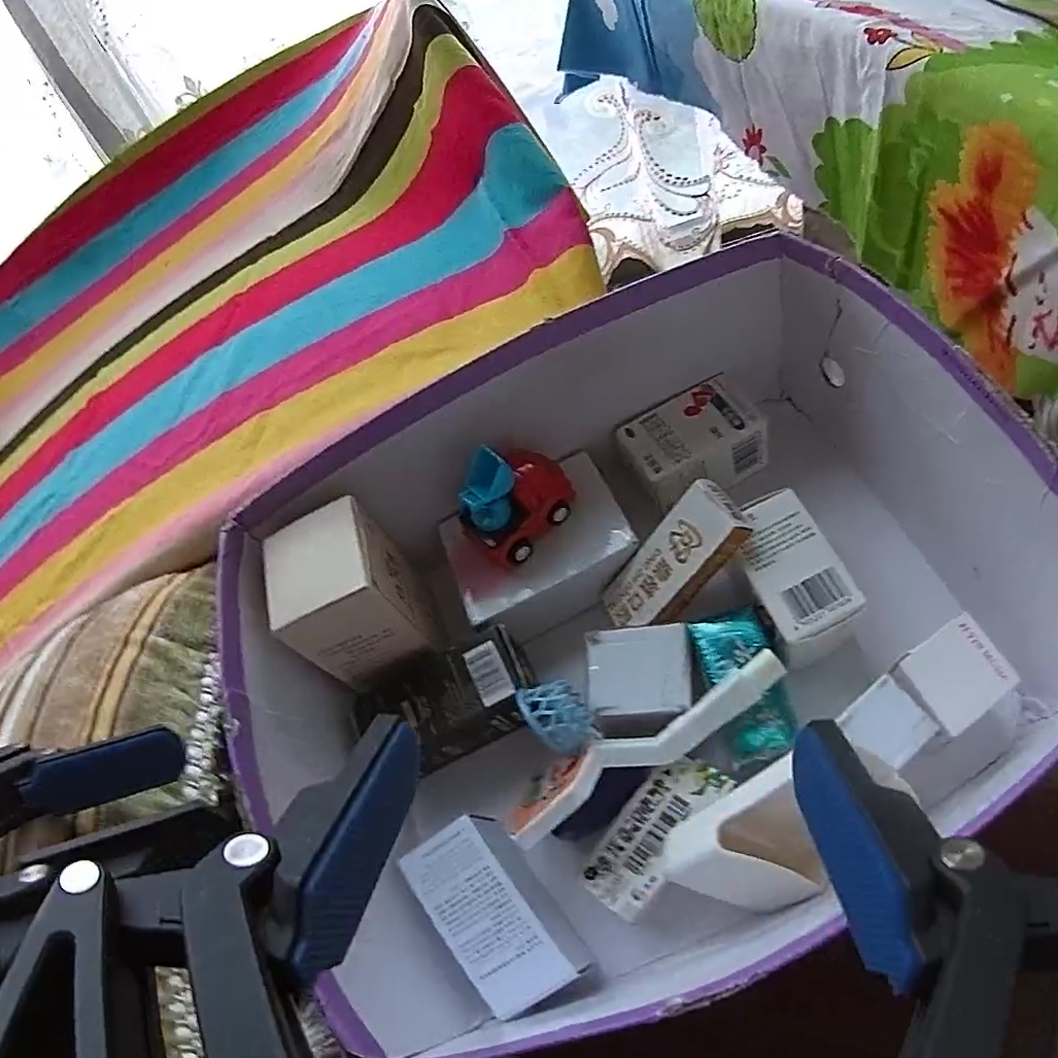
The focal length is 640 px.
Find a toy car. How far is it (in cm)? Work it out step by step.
Position in the image: (514, 498)
Edge pixels: (472, 536), (548, 457)
Span in the image = √((548 − 472)² + (536 − 457)²) = 110 px
True span ≈ 5.1 cm
Depth = focal length × true span / span in the image = 640 × 5.1 / 110 = 29.7 cm
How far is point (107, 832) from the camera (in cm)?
9.1
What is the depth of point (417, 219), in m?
0.364
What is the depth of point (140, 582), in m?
0.264
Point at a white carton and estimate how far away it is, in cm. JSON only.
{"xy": [348, 605], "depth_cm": 24.0}
